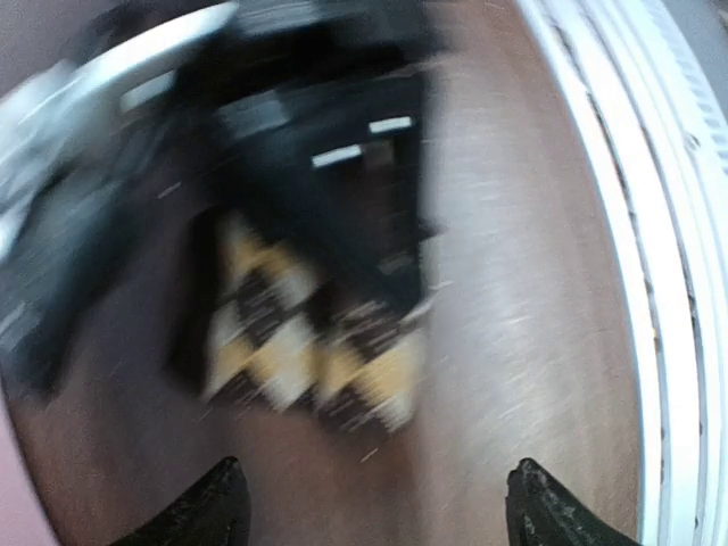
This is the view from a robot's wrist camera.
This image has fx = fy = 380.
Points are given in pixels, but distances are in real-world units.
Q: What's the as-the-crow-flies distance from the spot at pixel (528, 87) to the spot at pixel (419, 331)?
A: Around 13.7 cm.
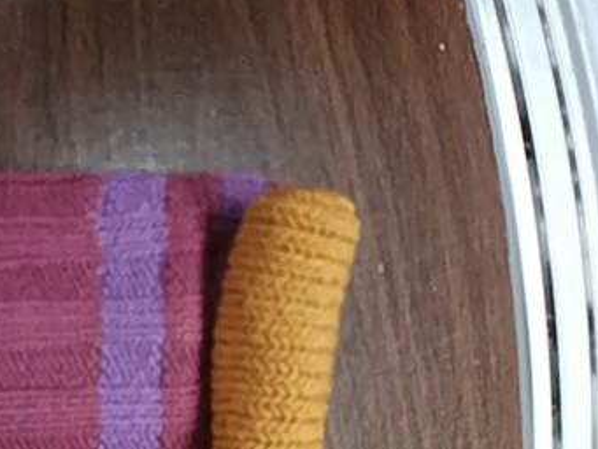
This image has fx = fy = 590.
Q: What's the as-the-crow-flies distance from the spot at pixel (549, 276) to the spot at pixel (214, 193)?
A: Around 11.7 cm.
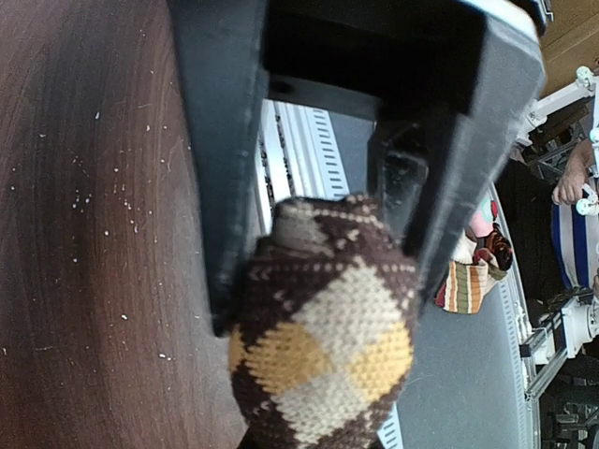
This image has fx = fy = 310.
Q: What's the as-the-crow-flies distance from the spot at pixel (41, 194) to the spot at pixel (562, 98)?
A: Around 125.5 cm.
